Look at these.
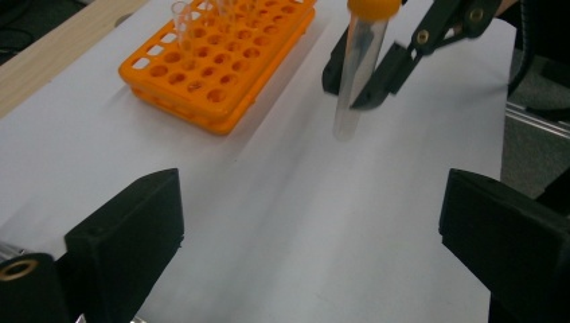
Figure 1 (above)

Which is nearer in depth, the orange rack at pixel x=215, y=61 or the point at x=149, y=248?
point at x=149, y=248
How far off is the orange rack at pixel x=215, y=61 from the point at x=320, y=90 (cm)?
12.5
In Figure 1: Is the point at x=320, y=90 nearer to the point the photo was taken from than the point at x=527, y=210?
no
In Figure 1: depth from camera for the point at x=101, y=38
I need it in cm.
40.4
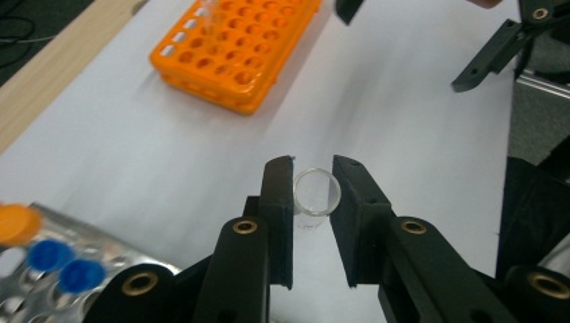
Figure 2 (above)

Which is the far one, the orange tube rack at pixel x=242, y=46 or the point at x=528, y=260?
point at x=528, y=260
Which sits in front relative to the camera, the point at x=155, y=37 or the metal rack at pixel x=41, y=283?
metal rack at pixel x=41, y=283
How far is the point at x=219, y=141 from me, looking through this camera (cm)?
31.7
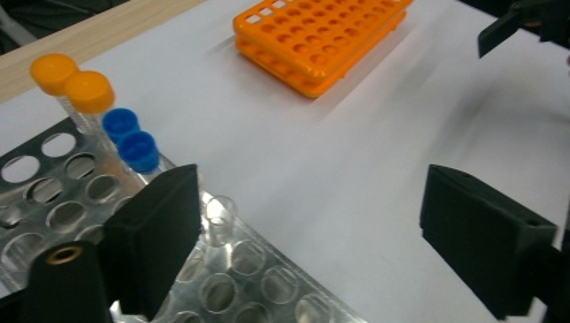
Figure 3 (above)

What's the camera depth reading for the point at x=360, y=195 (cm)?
27.6
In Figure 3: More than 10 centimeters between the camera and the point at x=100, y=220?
yes
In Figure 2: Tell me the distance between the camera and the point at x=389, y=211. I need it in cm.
7.7
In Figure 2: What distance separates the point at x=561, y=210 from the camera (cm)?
39.3
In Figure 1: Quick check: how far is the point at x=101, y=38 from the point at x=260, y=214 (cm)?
34.9
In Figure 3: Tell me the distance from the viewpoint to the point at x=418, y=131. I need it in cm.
32.7
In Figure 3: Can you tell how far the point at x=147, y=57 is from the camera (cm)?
33.6
